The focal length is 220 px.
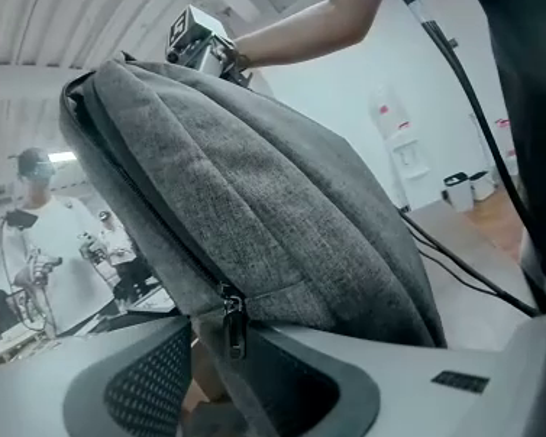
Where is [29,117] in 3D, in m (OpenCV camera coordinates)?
(-2.771, -1.181, 1.408)

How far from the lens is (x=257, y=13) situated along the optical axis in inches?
71.66

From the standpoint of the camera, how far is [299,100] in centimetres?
215.0

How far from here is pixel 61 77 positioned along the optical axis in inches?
48.30

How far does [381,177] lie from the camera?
2253mm

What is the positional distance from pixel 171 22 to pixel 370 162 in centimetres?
259.9

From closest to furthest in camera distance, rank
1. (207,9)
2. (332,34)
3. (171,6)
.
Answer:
1. (332,34)
2. (171,6)
3. (207,9)

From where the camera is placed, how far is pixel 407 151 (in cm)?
187.6

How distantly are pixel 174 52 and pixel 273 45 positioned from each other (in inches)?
7.10

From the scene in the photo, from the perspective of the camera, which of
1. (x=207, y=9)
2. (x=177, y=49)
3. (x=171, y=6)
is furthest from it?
(x=207, y=9)

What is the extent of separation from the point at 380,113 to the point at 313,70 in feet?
2.64

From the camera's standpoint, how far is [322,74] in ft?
6.69

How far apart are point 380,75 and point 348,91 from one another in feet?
1.24

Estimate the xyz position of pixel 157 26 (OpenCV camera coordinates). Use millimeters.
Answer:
(-1113, -2044, 1598)

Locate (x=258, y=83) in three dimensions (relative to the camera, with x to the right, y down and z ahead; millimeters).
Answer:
(-116, -1603, 2339)

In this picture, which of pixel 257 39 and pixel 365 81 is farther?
pixel 365 81

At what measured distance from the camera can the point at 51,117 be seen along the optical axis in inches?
66.13

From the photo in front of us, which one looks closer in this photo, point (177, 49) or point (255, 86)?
point (177, 49)

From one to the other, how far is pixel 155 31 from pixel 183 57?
2475 mm

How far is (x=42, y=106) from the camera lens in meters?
1.44

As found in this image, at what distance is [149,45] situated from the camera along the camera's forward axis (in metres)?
1.79

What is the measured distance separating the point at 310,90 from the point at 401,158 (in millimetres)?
1113

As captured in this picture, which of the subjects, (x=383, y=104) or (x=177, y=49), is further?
(x=383, y=104)
